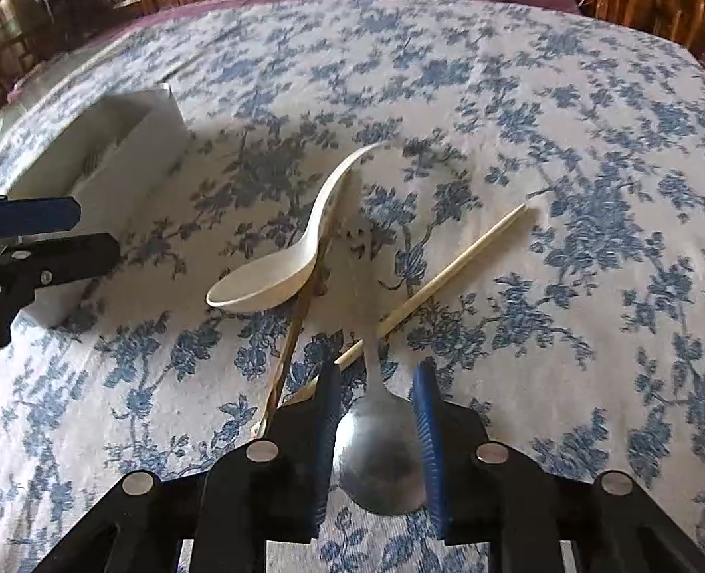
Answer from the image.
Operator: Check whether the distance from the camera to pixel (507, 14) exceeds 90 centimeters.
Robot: No
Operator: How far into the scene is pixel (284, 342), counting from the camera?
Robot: Roughly 20.0 centimeters
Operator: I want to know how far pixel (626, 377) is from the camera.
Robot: Roughly 16.1 centimeters
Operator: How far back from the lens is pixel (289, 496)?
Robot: Roughly 6.8 centimeters
